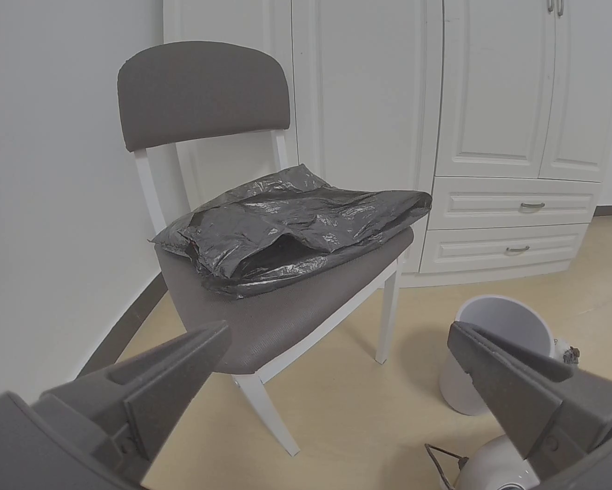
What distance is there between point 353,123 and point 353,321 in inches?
24.29

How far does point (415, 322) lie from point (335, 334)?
26.6cm

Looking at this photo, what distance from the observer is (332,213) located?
0.347 meters

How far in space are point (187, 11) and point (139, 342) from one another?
1.055 m

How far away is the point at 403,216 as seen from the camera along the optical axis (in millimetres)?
377

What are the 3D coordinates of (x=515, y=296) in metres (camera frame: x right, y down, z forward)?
(0.797, 0.232, 0.722)

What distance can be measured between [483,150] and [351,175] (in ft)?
1.359

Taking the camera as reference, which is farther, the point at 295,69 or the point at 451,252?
the point at 451,252

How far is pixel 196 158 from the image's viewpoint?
2.295ft

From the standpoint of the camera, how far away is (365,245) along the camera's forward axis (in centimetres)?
33.3

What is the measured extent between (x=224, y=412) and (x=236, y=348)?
485mm

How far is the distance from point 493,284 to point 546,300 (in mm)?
233

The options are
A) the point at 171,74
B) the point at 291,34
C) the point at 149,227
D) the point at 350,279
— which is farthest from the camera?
the point at 149,227

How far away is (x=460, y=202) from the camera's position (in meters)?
0.650

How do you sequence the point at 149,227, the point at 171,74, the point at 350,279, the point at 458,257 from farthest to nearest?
the point at 149,227, the point at 458,257, the point at 171,74, the point at 350,279

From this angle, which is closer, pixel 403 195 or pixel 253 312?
pixel 253 312

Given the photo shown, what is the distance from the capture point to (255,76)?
46.9cm

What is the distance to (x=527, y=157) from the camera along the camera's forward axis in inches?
20.76

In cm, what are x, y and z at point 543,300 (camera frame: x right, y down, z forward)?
(90.2, 25.6, 65.9)

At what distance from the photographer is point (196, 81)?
39.5cm

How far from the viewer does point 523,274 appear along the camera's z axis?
2.538ft

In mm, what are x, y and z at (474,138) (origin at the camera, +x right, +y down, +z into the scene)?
(479, -296, 537)

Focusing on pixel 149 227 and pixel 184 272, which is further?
pixel 149 227
